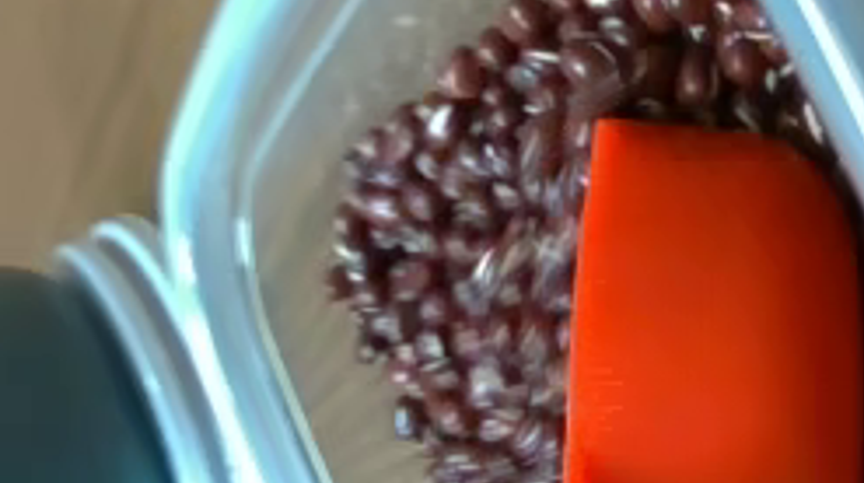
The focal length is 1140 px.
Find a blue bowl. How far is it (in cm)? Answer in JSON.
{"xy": [26, 439], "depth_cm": 34.4}
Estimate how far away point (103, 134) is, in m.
0.477
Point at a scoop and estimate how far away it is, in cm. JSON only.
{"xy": [711, 477], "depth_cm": 10.9}
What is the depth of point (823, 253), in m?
0.117
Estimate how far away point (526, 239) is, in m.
0.158
